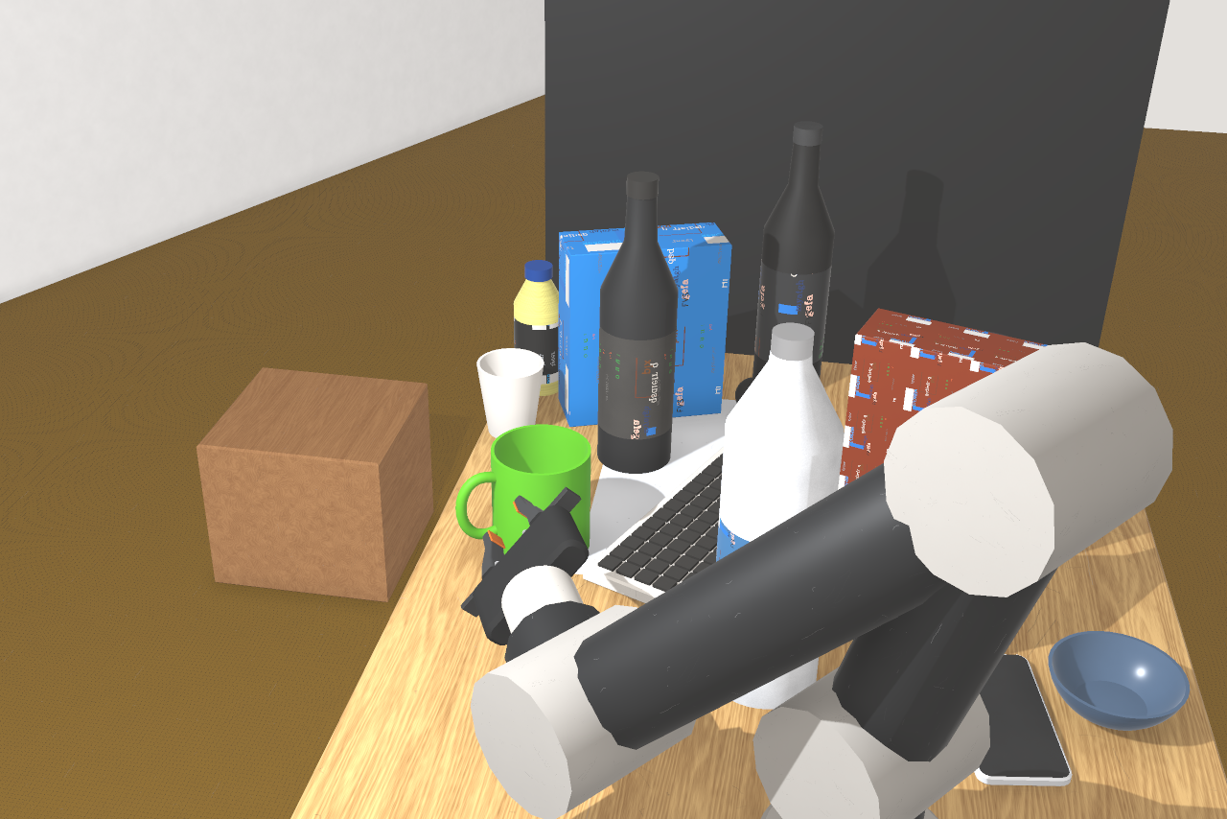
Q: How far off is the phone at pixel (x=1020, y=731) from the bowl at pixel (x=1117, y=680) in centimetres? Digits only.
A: 12
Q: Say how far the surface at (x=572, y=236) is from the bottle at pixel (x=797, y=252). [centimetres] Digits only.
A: 24
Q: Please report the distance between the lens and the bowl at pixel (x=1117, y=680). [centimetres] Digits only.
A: 116
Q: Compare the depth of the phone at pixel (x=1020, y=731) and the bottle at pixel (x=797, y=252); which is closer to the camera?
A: phone
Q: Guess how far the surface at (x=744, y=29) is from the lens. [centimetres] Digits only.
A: 164
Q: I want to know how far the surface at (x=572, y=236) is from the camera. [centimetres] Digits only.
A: 147
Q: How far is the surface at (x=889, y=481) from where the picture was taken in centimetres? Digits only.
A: 75
